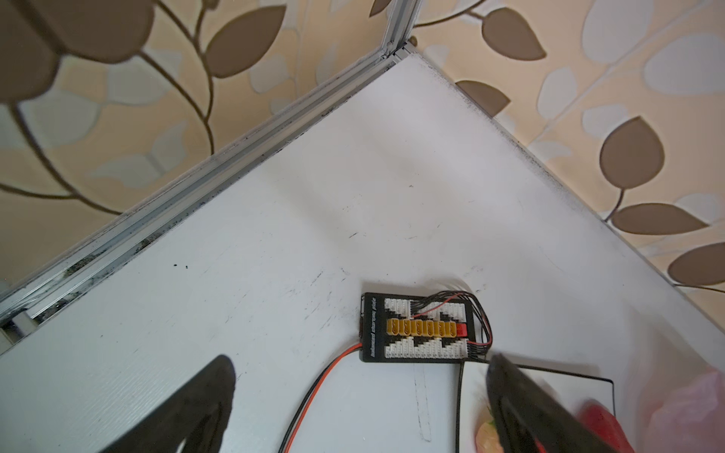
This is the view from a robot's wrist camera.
| the black connector board at (404,337) offset from the gripper tips along pointing direction | 0.140 m |
| the black connector board at (404,337) side-to-side offset relative to the gripper | Right by 0.050 m |
